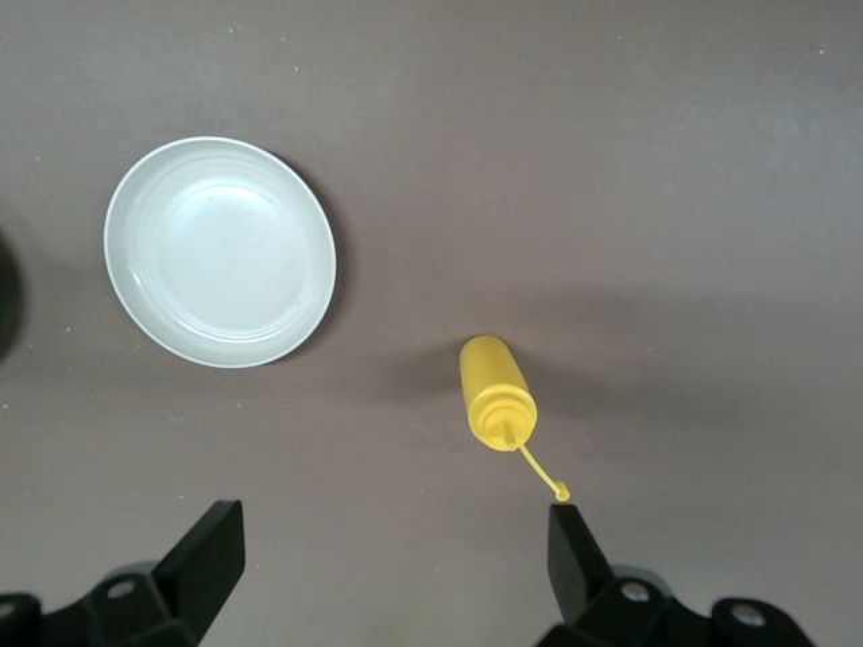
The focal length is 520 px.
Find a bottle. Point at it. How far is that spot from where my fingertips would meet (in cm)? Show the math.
Where the fingertips would meet: at (400, 515), depth: about 16.4 cm
Bottle: at (494, 390), depth: about 35.7 cm
Ahead = object depth - fingertip depth = 35.7 - 16.4 = 19.3 cm
Right of the fingertips: about 5.1 cm
Down from the fingertips: about -1.6 cm
Straight-line distance = sqrt(ahead^2 + right^2 + down^2) = sqrt(19.3^2 + 5.1^2 + (-1.6)^2) = 20.0 cm
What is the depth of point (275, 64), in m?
0.429
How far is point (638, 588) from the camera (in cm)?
10.3
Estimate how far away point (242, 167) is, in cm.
43.8
